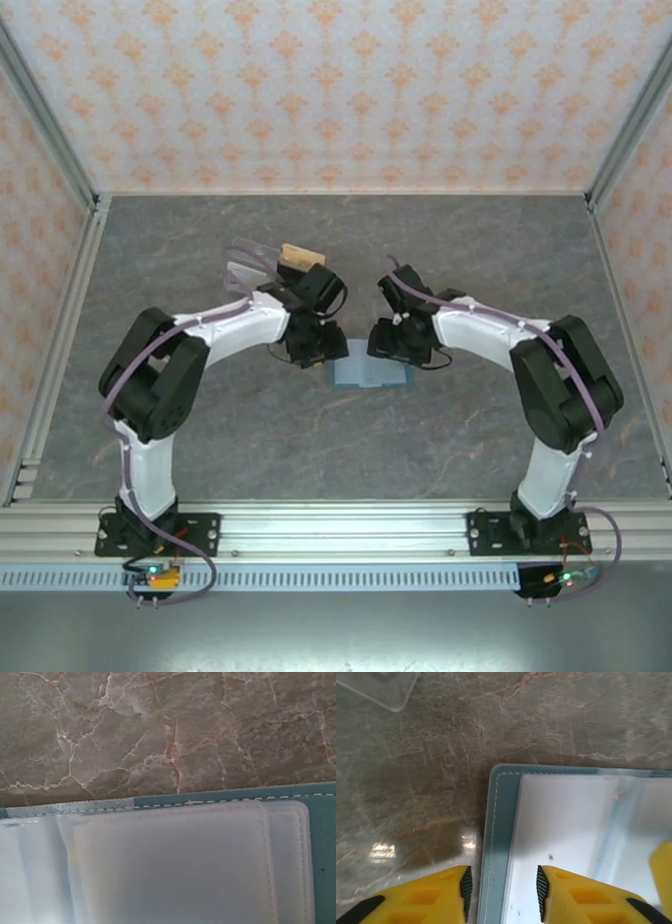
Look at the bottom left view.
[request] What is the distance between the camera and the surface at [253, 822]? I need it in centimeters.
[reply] 9.3
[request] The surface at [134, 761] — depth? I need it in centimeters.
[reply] 10.5
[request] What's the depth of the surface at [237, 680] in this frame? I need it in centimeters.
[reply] 9.4
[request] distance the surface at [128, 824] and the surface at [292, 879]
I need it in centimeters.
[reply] 4.6
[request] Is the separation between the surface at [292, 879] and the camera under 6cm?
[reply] no
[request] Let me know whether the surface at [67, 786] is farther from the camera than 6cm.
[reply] yes
